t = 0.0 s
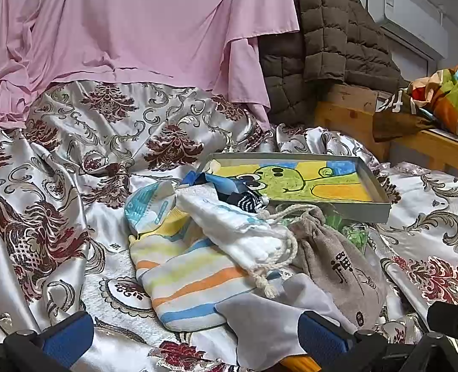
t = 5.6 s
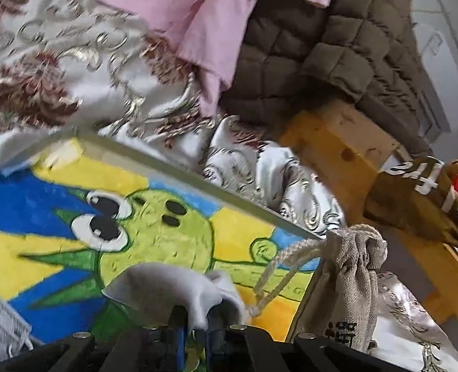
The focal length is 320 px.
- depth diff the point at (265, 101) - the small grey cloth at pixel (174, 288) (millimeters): 530
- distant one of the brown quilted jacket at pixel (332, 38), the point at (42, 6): brown quilted jacket at pixel (332, 38)
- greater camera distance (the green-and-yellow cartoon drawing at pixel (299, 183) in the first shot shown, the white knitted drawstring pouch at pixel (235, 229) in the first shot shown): green-and-yellow cartoon drawing
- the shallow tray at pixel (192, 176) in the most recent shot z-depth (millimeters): 362
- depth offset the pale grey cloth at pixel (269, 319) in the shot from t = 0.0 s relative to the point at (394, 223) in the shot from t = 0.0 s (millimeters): -304
